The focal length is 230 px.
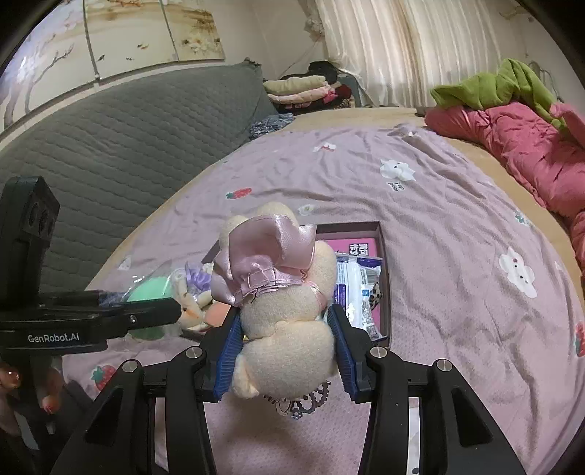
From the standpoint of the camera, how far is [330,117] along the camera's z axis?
1235mm

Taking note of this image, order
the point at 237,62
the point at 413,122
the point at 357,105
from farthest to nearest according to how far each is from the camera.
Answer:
the point at 357,105
the point at 237,62
the point at 413,122

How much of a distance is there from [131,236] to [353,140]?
2.730 feet

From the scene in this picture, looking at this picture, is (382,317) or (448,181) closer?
(382,317)

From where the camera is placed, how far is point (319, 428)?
172mm

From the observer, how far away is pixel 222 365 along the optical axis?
0.240ft

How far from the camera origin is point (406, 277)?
27.8 cm

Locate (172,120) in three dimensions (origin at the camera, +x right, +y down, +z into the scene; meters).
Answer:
(-0.507, -0.568, 0.772)

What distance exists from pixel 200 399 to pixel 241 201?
54.8cm

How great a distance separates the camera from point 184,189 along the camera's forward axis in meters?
0.786

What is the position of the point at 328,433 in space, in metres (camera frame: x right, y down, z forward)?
(0.039, 0.179, 0.165)

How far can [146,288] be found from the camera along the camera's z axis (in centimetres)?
15.3

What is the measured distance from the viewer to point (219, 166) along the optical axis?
0.835m

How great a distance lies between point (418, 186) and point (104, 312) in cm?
54.2

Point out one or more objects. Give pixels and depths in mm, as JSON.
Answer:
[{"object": "cream plush bunny", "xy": [289, 329], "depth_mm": 92}]

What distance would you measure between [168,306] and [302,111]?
6.112 ft

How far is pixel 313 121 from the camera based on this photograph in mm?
1230
